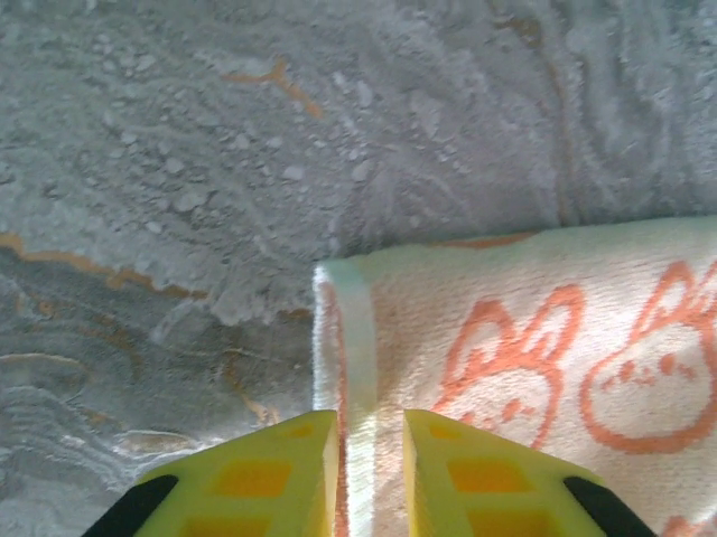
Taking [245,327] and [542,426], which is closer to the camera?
[245,327]

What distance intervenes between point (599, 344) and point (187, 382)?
0.11 metres

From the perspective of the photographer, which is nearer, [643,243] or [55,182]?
[55,182]

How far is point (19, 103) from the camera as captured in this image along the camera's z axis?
8.0cm

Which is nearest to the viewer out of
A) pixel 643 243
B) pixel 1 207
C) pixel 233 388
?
pixel 1 207

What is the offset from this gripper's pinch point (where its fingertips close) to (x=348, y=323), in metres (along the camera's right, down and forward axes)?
(-0.005, -0.022, 0.013)

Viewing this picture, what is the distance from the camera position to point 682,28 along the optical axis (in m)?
0.12

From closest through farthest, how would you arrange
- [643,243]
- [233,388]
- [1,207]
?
[1,207]
[233,388]
[643,243]

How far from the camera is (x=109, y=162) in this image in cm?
8.6

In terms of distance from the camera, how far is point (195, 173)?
91mm

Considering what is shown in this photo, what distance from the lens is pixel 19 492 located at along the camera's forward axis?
9.3cm

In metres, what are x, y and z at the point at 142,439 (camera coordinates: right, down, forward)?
(-0.050, 0.039, 0.099)

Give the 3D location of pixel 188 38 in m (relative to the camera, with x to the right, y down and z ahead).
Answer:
(-0.035, -0.046, 0.086)

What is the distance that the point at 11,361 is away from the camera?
8.7 centimetres

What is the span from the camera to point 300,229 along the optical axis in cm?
10.0

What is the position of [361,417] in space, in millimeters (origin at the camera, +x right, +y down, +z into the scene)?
(-1, 37, 109)

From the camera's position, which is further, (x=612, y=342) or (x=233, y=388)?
(x=612, y=342)

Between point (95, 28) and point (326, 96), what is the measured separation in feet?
0.15

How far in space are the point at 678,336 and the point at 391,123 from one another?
0.11 metres

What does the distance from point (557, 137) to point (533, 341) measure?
55 millimetres

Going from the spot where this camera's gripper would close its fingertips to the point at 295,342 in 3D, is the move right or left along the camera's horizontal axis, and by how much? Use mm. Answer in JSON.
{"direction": "left", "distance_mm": 18}

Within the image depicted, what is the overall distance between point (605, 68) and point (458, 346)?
84 millimetres

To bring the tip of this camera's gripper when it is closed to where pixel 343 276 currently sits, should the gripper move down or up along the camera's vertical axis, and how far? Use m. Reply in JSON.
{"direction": "up", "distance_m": 0.033}

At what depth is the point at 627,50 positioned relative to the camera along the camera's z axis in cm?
11.8

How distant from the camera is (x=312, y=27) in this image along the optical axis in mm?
92

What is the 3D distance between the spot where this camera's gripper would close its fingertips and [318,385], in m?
0.02

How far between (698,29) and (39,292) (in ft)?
0.59
